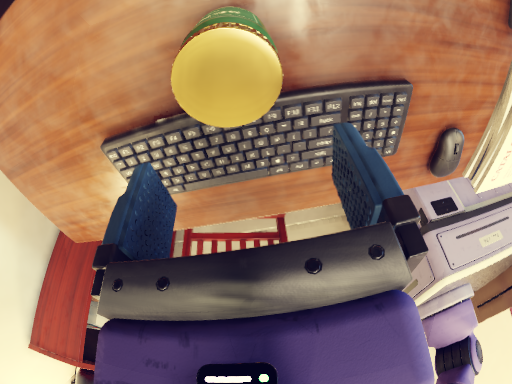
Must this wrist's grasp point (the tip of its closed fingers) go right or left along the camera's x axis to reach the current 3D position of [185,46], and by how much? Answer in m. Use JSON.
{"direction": "left", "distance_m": 0.038}

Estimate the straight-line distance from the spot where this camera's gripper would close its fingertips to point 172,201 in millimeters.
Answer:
48

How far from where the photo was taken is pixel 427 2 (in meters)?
0.182

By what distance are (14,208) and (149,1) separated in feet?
3.254

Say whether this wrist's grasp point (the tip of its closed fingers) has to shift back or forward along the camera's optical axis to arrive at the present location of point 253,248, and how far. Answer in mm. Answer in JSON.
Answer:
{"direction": "back", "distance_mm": 62}

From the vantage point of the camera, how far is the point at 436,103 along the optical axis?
29.4cm

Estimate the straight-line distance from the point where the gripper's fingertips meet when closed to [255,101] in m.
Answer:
0.062

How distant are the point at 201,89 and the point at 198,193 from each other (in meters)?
0.277

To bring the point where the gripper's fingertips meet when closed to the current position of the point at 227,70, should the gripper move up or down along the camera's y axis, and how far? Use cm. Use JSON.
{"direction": "up", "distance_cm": 6.6}

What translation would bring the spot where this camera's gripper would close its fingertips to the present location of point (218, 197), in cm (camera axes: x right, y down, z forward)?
(-5.9, 2.2, 29.6)

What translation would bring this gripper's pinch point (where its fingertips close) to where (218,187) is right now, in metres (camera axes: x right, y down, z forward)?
(-0.057, 0.005, 0.276)

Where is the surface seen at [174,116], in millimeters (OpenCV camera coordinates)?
(-104, -96, 293)

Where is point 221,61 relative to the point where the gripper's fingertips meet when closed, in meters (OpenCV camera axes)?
(-0.016, -0.070, 0.010)

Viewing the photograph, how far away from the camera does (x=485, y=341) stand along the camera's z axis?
636 millimetres

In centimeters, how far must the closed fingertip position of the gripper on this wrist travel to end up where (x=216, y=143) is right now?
19.1

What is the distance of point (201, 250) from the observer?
883 millimetres

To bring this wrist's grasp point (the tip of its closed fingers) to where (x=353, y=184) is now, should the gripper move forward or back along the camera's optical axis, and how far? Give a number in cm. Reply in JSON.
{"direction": "back", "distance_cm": 3.4}

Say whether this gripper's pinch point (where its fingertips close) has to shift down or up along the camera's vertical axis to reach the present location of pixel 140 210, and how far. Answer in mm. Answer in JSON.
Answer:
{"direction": "down", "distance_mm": 21}

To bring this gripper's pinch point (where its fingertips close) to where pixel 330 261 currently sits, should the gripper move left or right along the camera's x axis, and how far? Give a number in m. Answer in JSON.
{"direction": "right", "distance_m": 0.025}

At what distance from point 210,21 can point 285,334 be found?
0.184 metres
